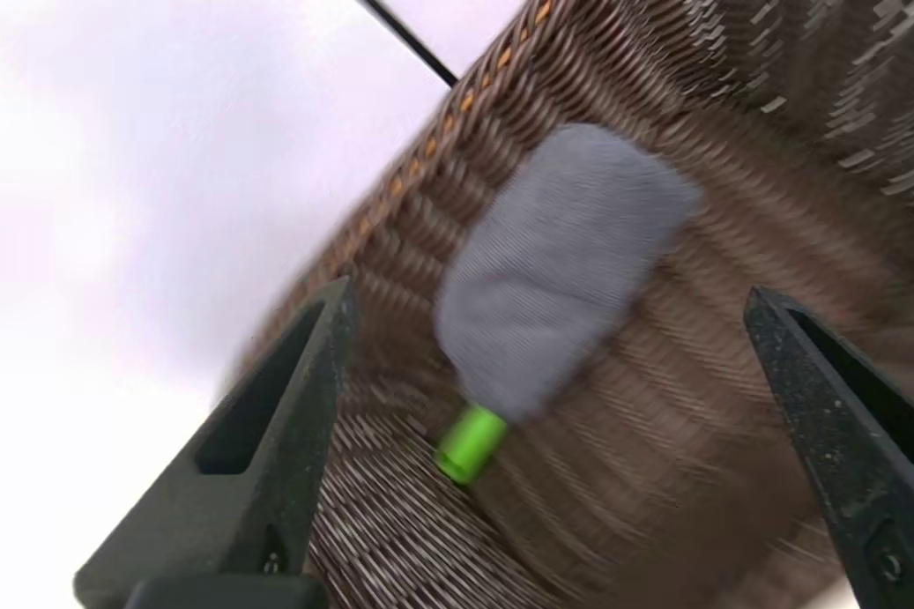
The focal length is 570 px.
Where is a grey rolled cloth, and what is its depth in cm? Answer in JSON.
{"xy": [561, 264], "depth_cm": 26.5}
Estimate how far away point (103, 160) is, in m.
0.353
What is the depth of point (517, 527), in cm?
27.7
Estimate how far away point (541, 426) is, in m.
0.279
